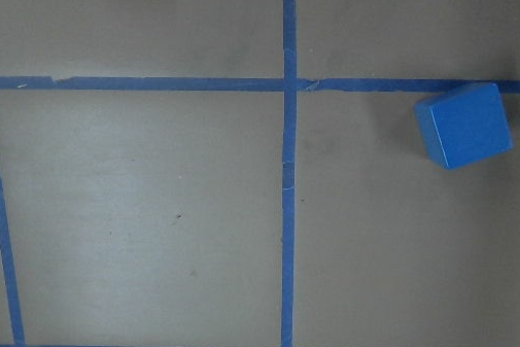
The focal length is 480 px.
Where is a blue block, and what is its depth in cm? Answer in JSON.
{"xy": [463, 128], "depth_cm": 33.9}
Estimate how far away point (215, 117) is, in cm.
38.9
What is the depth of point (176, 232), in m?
0.413
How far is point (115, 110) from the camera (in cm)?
38.8
